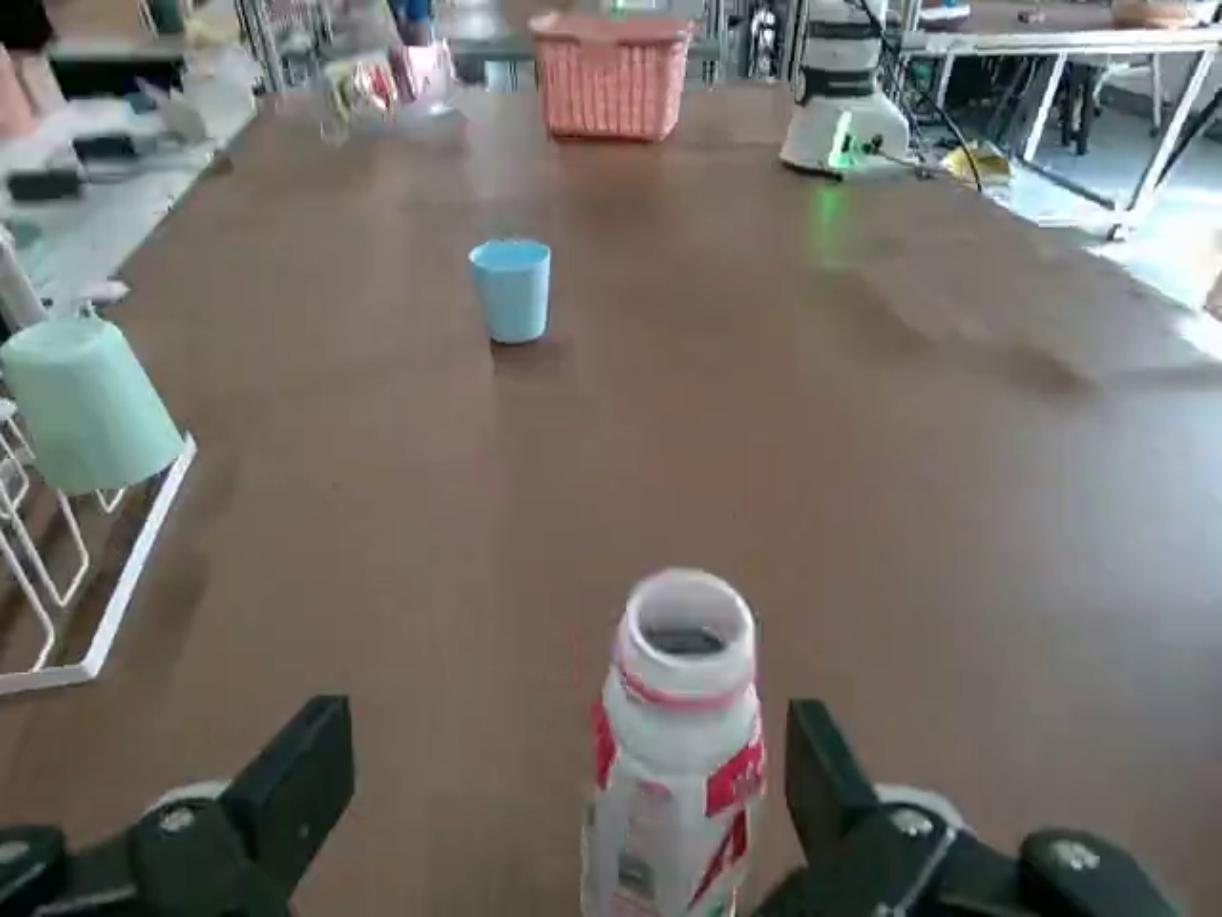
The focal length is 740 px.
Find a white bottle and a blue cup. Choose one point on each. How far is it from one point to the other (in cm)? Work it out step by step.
White bottle: pixel (669, 839), depth ≈ 22.1 cm
Blue cup: pixel (510, 268), depth ≈ 67.2 cm
Offset in the image plane ≈ 31.3 cm
Depth offset = 67.2 - 22.1 = 45.1 cm
Straight-line distance = sqrt(offset in the image plane^2 + depth offset^2) = sqrt(31.3^2 + 45.1^2) = 54.9 cm
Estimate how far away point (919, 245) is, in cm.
94.2
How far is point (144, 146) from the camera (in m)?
1.270
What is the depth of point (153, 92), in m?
1.345
